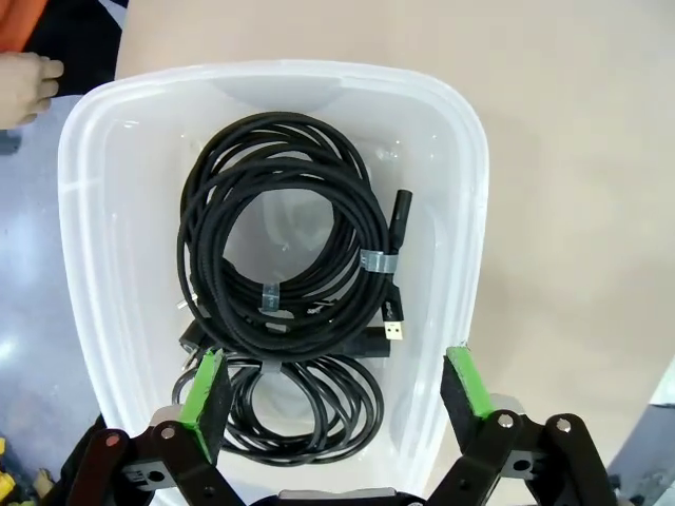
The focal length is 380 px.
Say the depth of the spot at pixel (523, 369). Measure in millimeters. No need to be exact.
311 mm
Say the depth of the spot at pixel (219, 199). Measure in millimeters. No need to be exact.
202 mm
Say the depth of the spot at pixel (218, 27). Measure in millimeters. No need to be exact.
235 mm
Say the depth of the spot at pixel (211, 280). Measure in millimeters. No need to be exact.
208 mm
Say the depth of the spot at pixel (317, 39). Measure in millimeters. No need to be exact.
236 mm
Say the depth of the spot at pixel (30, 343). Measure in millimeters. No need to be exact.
1491 mm
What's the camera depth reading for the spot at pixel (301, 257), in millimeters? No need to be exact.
279 mm
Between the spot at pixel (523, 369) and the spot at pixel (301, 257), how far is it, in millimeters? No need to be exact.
223 mm
